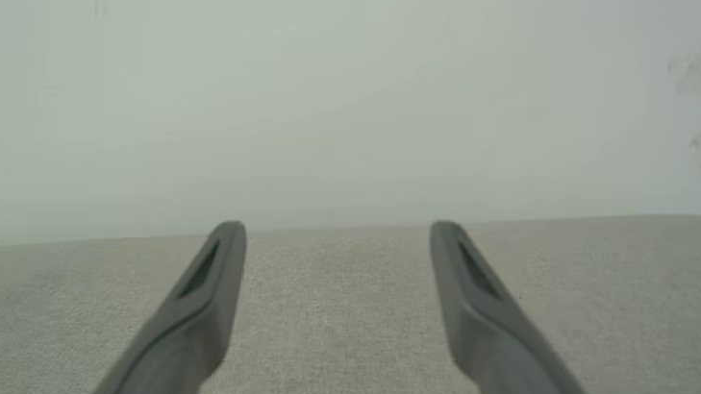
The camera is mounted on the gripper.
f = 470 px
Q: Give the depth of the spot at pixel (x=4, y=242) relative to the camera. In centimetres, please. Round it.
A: It's roughly 78 centimetres from the lens.
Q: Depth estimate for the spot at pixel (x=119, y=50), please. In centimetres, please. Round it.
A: 62 centimetres, roughly.
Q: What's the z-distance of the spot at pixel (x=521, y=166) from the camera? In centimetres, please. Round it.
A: It's 63 centimetres away.
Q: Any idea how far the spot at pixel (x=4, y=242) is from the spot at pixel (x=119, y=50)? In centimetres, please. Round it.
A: My estimate is 43 centimetres.
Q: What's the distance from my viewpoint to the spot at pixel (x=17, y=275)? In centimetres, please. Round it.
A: Roughly 46 centimetres.
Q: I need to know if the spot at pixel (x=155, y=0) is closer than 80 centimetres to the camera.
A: yes
